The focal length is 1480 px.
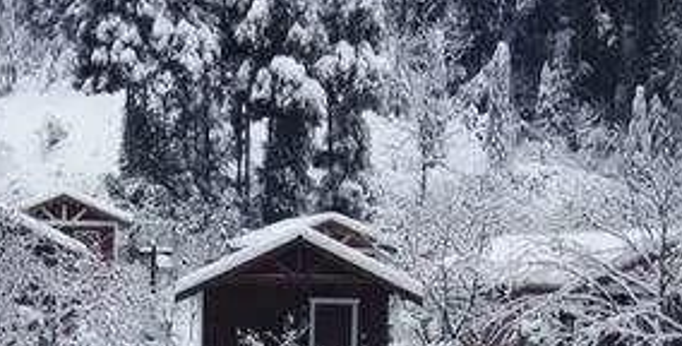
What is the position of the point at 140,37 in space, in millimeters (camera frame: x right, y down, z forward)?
(-6671, -4510, 48820)

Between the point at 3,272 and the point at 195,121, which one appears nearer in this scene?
the point at 3,272

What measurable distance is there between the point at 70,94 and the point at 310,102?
1225 cm

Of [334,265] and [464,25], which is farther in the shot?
[464,25]

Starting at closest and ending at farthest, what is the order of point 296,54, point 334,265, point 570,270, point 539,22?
point 570,270 < point 334,265 < point 296,54 < point 539,22

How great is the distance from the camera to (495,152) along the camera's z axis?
51193 mm

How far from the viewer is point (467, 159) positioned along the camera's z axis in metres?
53.5

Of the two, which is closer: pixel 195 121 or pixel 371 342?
pixel 371 342

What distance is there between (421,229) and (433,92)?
1815cm

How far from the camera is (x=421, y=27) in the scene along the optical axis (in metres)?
59.3

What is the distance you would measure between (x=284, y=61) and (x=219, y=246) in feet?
20.4

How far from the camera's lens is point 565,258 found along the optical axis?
23064 millimetres

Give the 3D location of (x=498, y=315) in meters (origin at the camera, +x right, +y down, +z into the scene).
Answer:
(2.18, 1.98, 20.68)

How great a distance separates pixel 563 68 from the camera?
5656 centimetres

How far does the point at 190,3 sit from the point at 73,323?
875 inches

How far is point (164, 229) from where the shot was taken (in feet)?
153

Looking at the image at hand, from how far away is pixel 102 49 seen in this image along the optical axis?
4888 cm

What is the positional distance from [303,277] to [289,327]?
1081 mm

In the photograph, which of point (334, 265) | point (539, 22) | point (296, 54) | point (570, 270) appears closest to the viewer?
point (570, 270)

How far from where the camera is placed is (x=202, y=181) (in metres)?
50.1

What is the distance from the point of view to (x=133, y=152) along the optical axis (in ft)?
157

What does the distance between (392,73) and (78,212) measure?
51.4ft

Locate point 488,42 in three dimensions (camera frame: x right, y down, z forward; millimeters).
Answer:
(5900, -5232, 58899)
